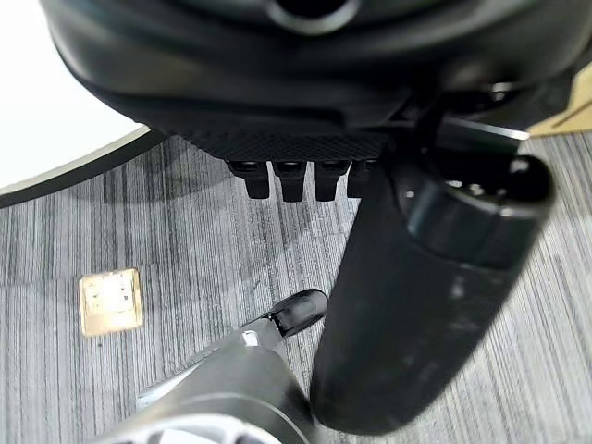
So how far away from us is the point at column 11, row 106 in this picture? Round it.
24 cm.

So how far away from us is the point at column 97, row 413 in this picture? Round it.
55 cm.

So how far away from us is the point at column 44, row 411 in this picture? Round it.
55 cm.

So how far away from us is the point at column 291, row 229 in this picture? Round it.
63 cm.

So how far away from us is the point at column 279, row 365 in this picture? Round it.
17 cm.

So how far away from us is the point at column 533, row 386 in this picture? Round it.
57 cm.

